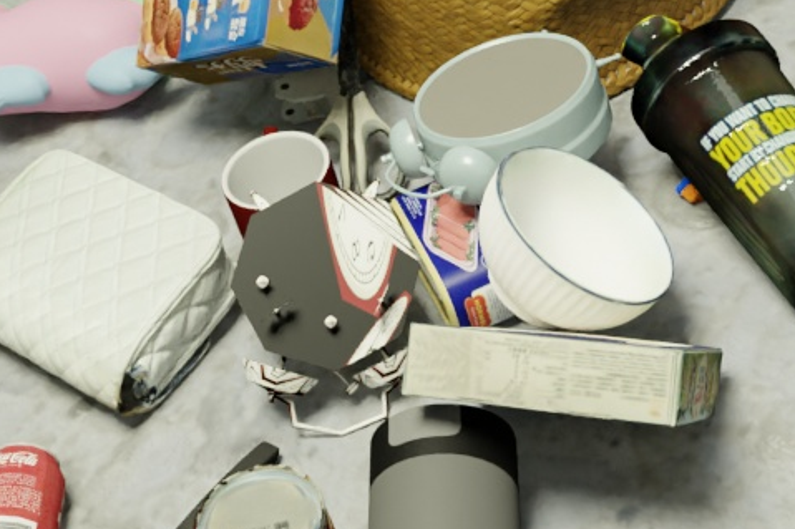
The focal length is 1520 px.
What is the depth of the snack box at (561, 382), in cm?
83.2
